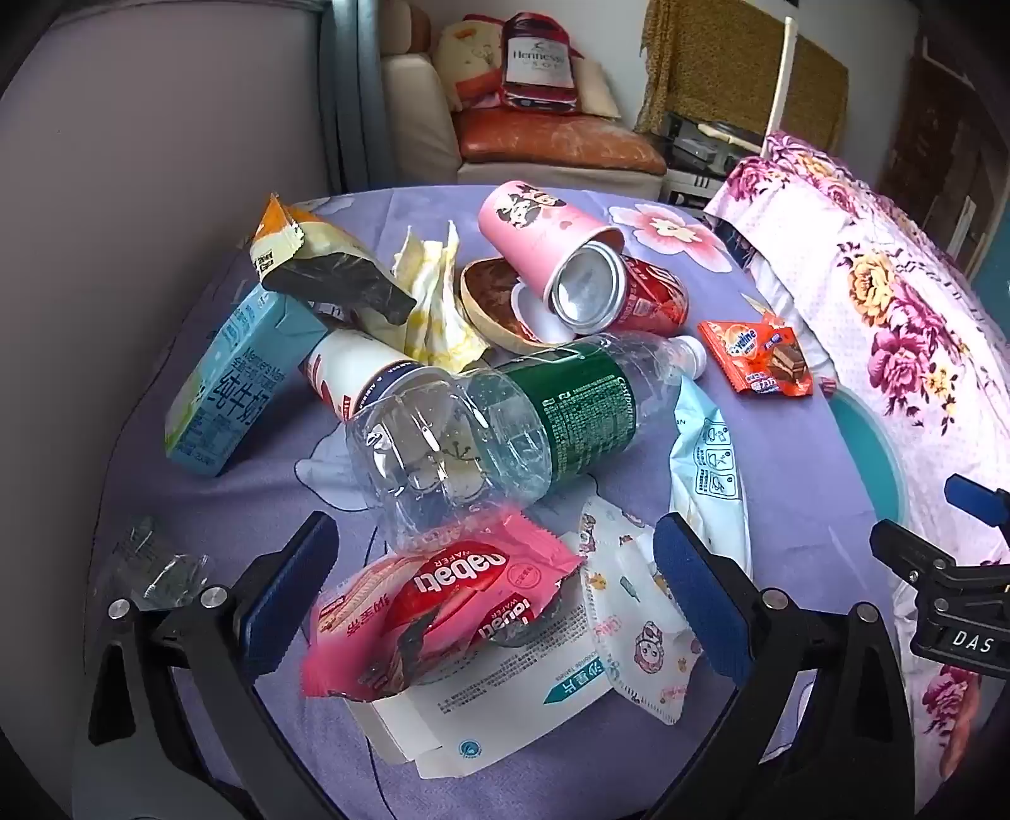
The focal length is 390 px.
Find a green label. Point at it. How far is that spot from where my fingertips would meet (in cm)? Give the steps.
Where the fingertips would meet: pixel (493, 511), depth ≈ 13.1 cm
Green label: pixel (580, 394), depth ≈ 15.7 cm
Ahead = object depth - fingertip depth = 15.7 - 13.1 = 2.6 cm
Right of the fingertips ≈ 3.6 cm
Down from the fingertips ≈ -4.1 cm
Distance = √(ahead² + right² + down²) = √(2.6² + 3.6² + (-4.1)²) = 6.0 cm
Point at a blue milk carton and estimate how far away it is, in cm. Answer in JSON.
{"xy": [271, 331], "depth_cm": 17.8}
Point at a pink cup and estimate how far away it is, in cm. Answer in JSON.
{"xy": [534, 229], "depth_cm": 22.3}
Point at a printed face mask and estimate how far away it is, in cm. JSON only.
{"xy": [647, 644], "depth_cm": 12.4}
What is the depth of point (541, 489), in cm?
15.3
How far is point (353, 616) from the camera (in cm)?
12.7
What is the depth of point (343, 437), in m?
0.22
